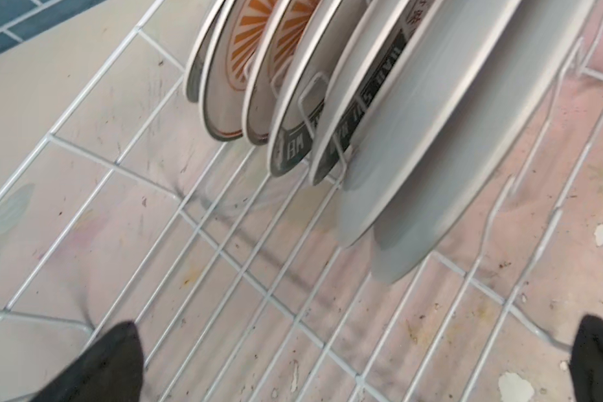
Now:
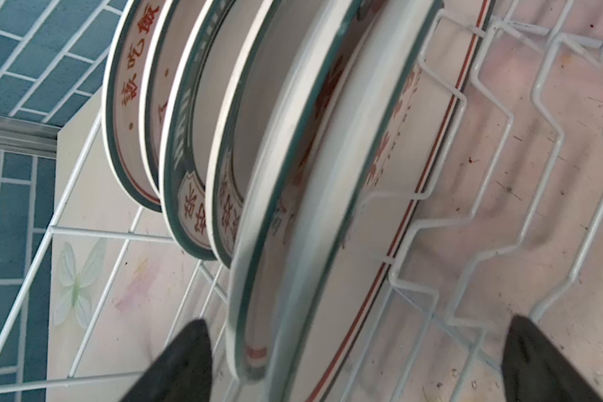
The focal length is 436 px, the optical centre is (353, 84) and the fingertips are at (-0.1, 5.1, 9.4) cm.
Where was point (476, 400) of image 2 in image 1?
[455, 326]
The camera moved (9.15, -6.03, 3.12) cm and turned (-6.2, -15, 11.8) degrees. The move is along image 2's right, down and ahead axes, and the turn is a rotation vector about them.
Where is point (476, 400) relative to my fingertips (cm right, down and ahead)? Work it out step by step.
Match in image 1: (455, 326)
Lens distortion: small
Corrected for the turn = (455, 326) rotated by (6.2, 15, -11.8) degrees = (624, 252)
Parallax in x = 624 - 476 = 148 px
Pixels from centre = 624 - 353 = 271 px
Depth = (focal length * move right - pixels from centre * move ahead) / parallax = (436 * 9.15 - 271 * 3.12) / 148 = (3989.4 - 845.52) / 148 = 3143.88 / 148 = 21.2 cm
Right of the camera ≈ 6.0 cm
Down from the camera ≈ 14.3 cm
Offset = (right, down, depth) - fingertips = (6.0, 14.3, 21.2) - (-0.1, 5.1, 9.4) = (6.1, 9.2, 11.8) cm
Between the fingers? no
